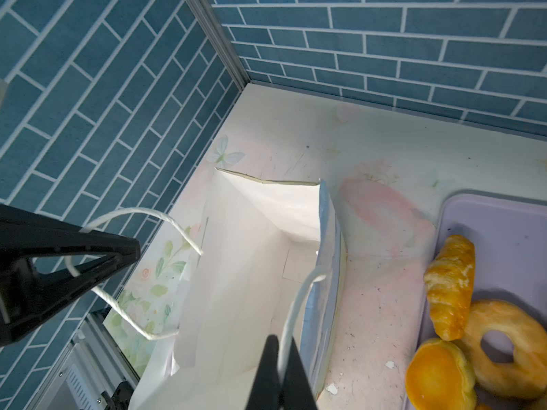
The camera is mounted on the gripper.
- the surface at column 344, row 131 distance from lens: 49.7 centimeters
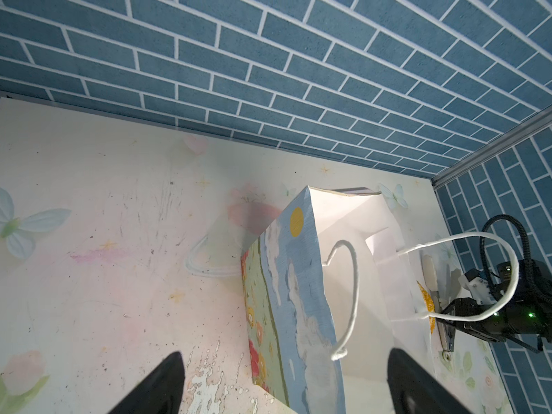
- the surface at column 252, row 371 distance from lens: 38.5 centimeters
